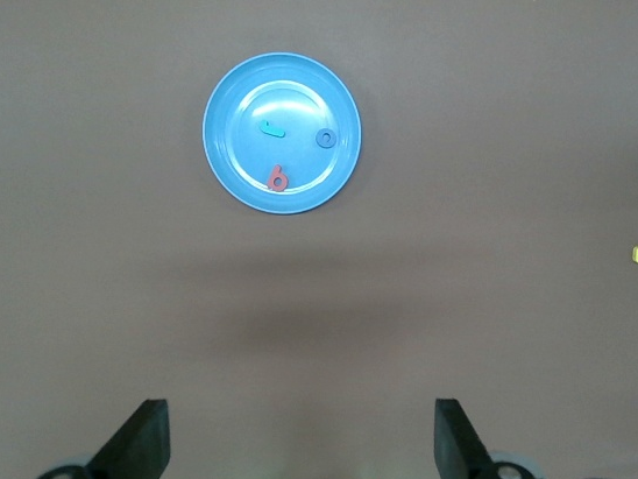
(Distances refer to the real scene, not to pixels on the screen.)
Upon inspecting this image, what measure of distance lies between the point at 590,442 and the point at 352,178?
555mm

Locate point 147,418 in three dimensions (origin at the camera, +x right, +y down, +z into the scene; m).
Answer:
(-0.051, 0.053, 0.135)

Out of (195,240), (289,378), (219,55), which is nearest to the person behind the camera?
(219,55)

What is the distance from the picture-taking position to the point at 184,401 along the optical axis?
0.663 meters

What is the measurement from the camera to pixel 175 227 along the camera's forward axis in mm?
611

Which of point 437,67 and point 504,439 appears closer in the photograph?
point 437,67

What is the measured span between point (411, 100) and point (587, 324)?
414mm

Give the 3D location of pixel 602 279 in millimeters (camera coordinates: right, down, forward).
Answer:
(407, 57, 632)

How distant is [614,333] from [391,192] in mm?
397

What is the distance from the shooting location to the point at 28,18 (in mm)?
557

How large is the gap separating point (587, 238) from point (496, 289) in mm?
145

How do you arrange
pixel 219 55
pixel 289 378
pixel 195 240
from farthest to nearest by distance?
pixel 289 378 → pixel 195 240 → pixel 219 55

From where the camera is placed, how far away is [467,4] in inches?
21.91

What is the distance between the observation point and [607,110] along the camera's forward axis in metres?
0.585

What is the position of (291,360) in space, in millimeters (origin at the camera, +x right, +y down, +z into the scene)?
(-39, 174, 651)

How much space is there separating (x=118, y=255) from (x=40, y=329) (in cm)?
15.8

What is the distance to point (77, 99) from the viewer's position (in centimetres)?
57.6

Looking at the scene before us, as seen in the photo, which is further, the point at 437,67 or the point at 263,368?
the point at 263,368

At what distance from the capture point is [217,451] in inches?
26.78

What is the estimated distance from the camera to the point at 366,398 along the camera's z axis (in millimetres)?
665

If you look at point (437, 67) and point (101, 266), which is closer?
point (437, 67)

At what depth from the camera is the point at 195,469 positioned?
27.02 inches

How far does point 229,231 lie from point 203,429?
30.4 centimetres
